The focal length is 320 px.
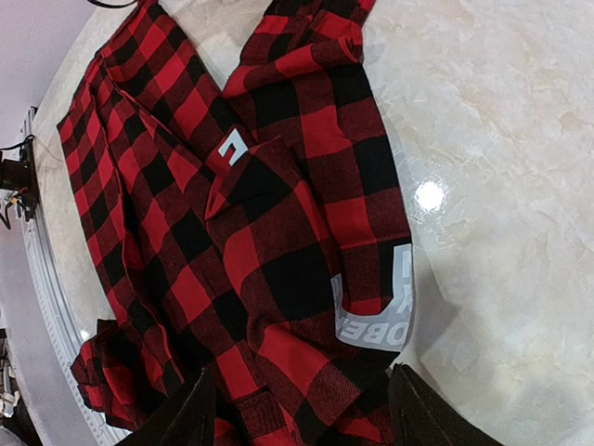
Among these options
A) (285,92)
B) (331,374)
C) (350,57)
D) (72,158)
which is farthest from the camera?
(72,158)

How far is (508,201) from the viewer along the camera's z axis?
171mm

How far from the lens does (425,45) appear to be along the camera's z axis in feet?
0.649

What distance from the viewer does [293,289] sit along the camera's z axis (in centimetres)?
16.7

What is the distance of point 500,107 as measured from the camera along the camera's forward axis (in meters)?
0.175

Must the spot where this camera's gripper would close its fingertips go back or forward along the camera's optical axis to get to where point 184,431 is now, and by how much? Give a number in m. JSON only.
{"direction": "back", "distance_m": 0.028}

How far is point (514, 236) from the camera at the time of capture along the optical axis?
0.169 m

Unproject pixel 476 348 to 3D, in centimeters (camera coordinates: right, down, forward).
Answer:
(11.6, 8.3, 17.3)

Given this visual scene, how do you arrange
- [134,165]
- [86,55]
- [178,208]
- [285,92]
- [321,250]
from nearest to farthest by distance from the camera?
[321,250] < [285,92] < [178,208] < [134,165] < [86,55]

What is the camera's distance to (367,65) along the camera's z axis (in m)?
0.216

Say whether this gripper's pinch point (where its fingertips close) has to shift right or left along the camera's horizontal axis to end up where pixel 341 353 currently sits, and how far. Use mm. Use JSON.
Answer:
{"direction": "right", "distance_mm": 22}

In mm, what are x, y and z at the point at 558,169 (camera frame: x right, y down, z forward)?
(170, -34, 157)

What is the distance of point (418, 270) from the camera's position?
194mm

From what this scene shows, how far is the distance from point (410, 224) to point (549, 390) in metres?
0.158

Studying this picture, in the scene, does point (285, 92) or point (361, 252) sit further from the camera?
point (285, 92)

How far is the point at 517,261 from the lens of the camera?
16.7 centimetres

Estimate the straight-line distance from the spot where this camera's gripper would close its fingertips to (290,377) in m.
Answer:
0.073

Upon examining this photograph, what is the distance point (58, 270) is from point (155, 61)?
354 millimetres

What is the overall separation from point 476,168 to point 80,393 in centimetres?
53.8

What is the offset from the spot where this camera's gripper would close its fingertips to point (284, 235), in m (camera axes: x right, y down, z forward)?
(-0.009, -0.045, 0.089)

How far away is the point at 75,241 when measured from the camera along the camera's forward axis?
375 mm

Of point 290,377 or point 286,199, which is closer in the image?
point 290,377

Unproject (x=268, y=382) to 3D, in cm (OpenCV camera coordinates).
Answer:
(-1.8, 9.9, 17.9)

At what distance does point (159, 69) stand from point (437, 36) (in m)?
0.292

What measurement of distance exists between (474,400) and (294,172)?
0.197 metres

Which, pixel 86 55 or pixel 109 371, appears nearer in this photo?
pixel 109 371

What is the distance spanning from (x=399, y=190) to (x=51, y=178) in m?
0.555
